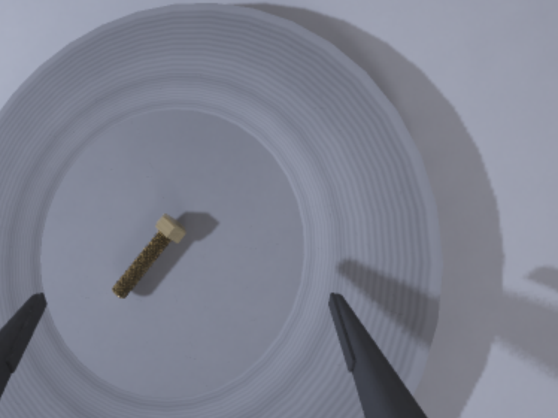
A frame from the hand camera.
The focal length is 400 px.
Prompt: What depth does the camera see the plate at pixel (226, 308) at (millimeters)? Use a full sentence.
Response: Looking through the camera, the plate at pixel (226, 308) is about 170 mm away.

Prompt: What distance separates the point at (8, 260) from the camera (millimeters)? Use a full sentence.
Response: The distance between the camera and the point at (8, 260) comes out to 183 mm.

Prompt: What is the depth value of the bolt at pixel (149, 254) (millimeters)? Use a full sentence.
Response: From the viewpoint of this photo, the bolt at pixel (149, 254) is 169 mm away.

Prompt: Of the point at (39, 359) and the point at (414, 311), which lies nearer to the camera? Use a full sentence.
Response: Comparing how far the point at (39, 359) and the point at (414, 311) are from the camera, the nearer is the point at (414, 311).

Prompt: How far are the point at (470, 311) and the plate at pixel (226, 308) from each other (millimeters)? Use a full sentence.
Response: Measured point to point, the point at (470, 311) and the plate at pixel (226, 308) are 94 mm apart.

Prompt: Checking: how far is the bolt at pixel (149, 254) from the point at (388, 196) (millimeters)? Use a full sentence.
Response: The real-world distance between the bolt at pixel (149, 254) and the point at (388, 196) is approximately 102 mm.

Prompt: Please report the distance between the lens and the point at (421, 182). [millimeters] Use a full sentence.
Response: In this image, the depth of the point at (421, 182) is roughly 155 mm.

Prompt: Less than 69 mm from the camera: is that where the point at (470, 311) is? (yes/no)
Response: No.

